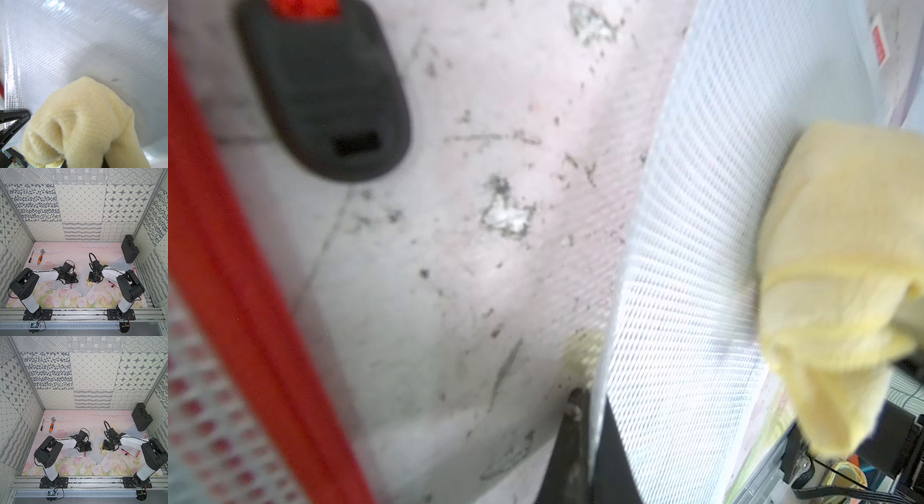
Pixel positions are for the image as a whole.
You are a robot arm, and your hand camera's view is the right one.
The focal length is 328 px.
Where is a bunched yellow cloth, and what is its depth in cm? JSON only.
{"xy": [845, 261], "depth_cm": 10.1}
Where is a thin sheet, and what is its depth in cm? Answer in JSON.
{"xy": [708, 240], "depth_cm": 10.7}
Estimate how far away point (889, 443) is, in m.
0.311
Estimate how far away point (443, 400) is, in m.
0.065
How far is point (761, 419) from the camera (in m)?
0.218
